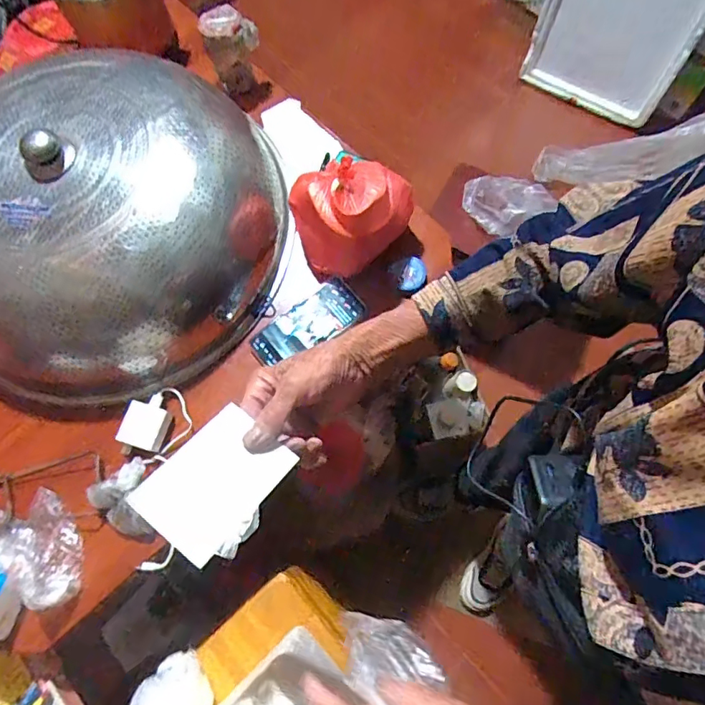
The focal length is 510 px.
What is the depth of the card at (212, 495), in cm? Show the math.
Edge pixels: (285, 446), (183, 557)
Actual size ≈ 10.9 cm
Size in pixels = √((285 − 183)² + (557 − 446)²) = 151 px
Distance = focal length × actual size ÷ size in pixels = 510 × 10.9 ÷ 151 = 36.8 cm
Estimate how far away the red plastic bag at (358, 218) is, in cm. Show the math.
Edge pixels: (288, 205), (414, 205)
Actual size ≈ 17.5 cm
Size in pixels = 414 − 288 = 126 px
Distance = focal length × actual size ÷ size in pixels = 510 × 17.5 ÷ 126 = 70.8 cm
